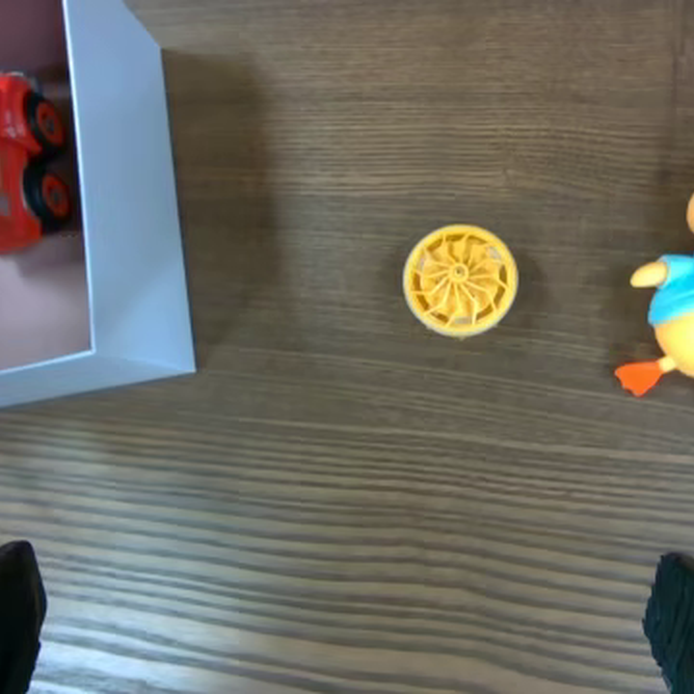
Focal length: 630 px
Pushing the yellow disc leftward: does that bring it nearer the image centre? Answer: yes
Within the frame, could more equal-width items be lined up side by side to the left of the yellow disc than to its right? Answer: yes
